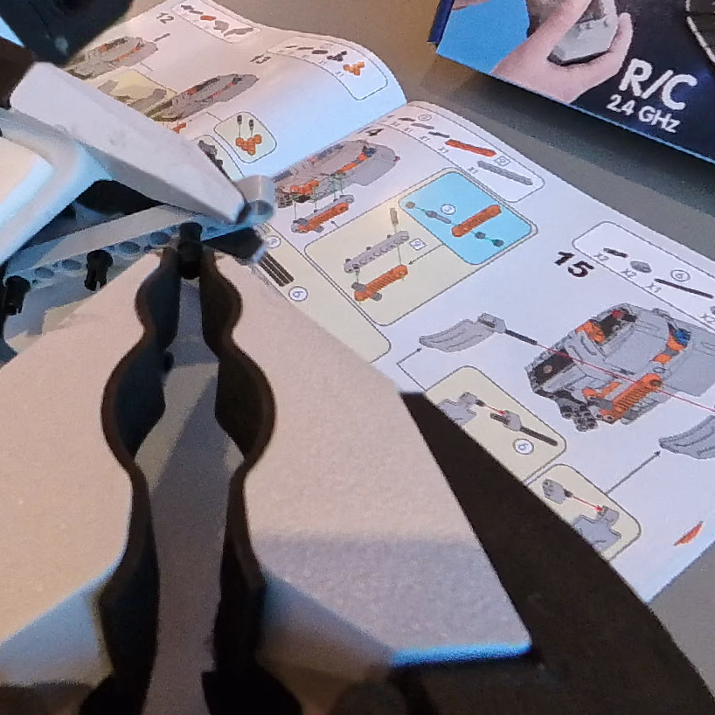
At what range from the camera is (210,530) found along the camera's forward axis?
18.9cm

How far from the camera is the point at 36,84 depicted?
14.8 centimetres

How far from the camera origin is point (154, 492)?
0.196 m

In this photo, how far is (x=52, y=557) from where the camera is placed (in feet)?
0.225

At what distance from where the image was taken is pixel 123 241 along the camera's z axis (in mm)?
154

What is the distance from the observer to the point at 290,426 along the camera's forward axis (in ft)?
0.298

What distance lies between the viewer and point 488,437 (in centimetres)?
20.7
